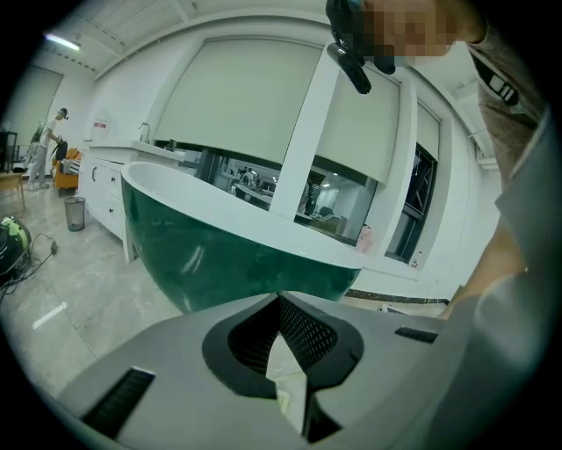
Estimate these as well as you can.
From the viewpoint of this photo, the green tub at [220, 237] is 32 cm away.
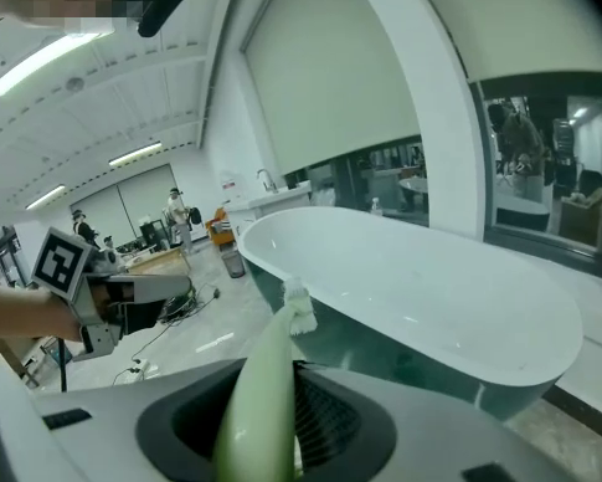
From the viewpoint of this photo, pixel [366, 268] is 98 cm away.
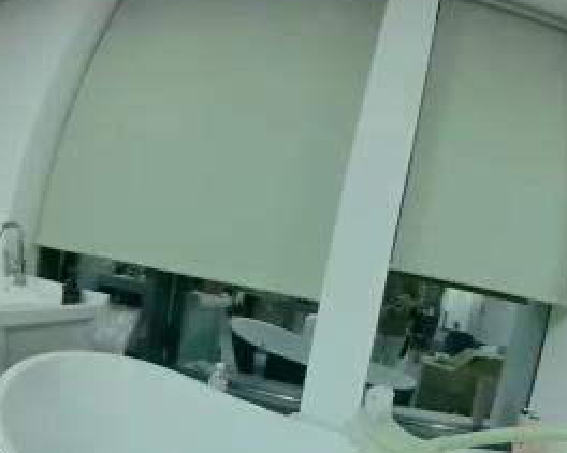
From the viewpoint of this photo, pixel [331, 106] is 131 cm away.
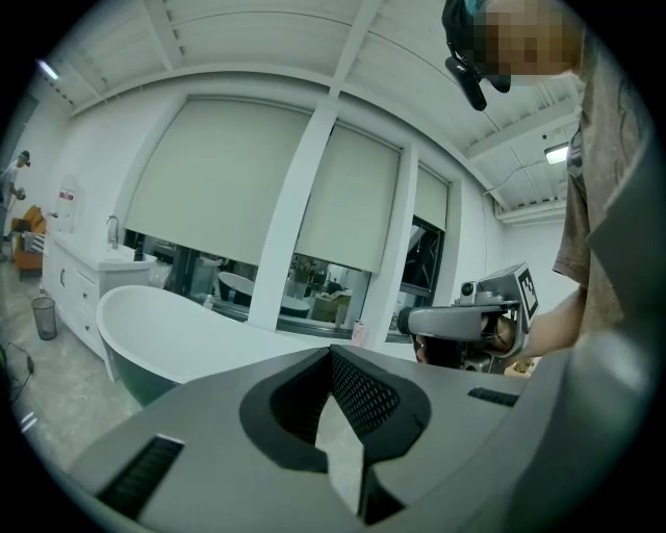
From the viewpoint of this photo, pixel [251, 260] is 110 cm away.
